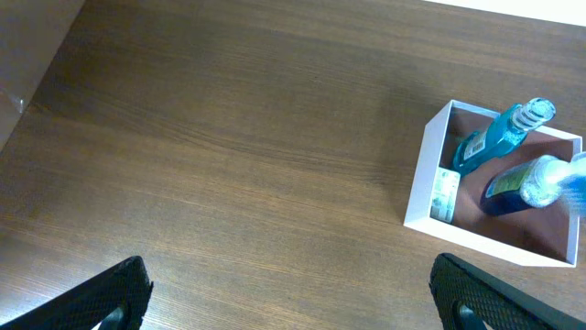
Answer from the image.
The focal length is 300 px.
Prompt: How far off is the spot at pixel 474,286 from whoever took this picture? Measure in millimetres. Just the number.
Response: 75

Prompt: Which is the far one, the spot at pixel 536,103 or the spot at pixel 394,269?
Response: spot at pixel 394,269

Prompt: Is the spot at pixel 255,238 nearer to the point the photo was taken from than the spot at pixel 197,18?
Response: yes

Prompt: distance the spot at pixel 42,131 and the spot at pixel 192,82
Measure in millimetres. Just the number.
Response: 282

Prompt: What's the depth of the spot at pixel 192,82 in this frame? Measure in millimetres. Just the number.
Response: 565

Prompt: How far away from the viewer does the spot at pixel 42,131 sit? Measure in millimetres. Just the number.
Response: 534

